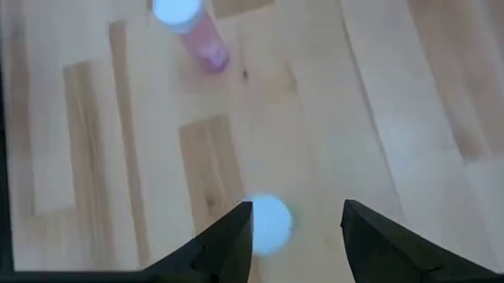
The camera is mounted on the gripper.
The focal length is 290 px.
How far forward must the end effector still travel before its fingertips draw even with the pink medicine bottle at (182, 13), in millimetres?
76
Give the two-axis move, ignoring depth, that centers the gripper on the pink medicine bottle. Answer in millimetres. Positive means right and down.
[-58, -76]
